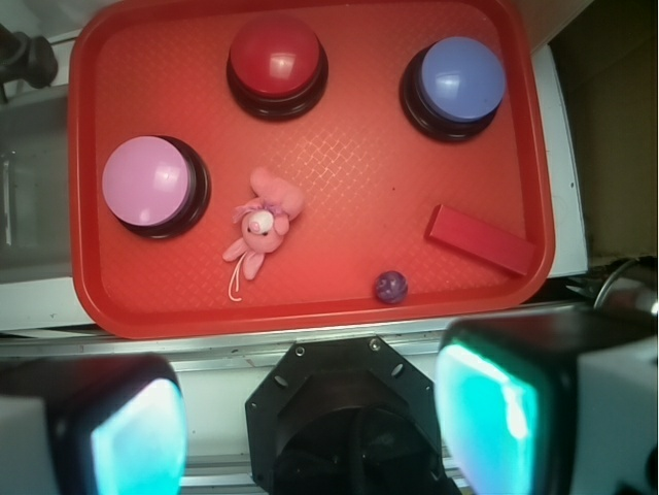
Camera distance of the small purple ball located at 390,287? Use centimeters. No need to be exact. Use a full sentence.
Relative to the camera, the small purple ball located at 390,287 sits at a depth of 27cm.
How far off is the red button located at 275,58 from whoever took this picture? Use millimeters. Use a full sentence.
The depth of the red button located at 275,58 is 255mm.
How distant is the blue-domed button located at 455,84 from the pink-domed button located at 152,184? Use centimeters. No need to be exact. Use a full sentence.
distance from the pink-domed button located at 152,184 to the blue-domed button located at 455,84 is roughly 25cm
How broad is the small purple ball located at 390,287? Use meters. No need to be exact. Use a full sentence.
To grasp the small purple ball located at 390,287, the gripper must open about 0.03m.
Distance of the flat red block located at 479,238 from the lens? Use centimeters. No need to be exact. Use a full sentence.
Along the camera's viewing axis, the flat red block located at 479,238 is 28cm out.
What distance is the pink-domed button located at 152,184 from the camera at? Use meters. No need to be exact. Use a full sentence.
The range from the camera to the pink-domed button located at 152,184 is 0.26m.
